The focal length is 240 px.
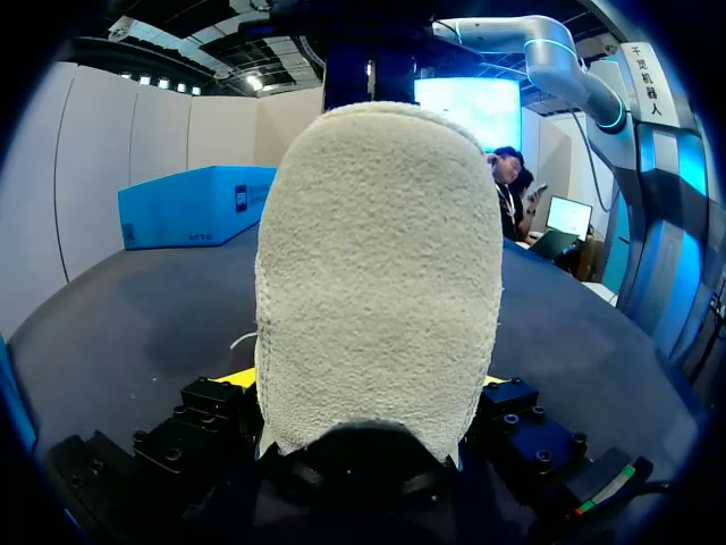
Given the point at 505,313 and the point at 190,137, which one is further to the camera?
the point at 190,137

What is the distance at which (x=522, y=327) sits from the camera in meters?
0.186

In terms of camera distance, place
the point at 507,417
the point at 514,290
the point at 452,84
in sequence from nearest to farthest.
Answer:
the point at 507,417
the point at 514,290
the point at 452,84

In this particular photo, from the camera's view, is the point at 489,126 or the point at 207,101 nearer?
the point at 489,126

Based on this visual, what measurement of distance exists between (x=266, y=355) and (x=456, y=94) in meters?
2.135

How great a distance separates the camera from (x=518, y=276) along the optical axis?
30.8 cm

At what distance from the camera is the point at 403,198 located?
0.051 m

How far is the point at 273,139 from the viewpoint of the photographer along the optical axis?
215.5cm

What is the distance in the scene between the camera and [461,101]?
1390mm

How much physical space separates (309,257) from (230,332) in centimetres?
15.0

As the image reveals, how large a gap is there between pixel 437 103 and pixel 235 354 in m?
2.160

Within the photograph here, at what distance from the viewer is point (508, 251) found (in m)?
0.433

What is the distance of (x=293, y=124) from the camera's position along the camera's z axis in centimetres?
207.4

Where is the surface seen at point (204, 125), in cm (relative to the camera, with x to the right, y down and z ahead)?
(-159.6, -156.2, 169.3)

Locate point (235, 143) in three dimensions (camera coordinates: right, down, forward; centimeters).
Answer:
(-134.5, -144.3, 202.6)

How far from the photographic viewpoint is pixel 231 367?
13.2 cm

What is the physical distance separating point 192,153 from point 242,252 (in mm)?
2378

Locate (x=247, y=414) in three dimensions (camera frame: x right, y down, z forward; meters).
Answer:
(-0.039, 0.047, 0.067)

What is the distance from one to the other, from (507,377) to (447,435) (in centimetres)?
10.7

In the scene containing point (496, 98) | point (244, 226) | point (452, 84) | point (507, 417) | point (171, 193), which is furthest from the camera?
point (452, 84)

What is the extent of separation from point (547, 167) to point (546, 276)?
8.187ft

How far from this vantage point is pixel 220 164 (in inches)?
78.95

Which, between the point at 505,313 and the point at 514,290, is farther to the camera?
the point at 514,290
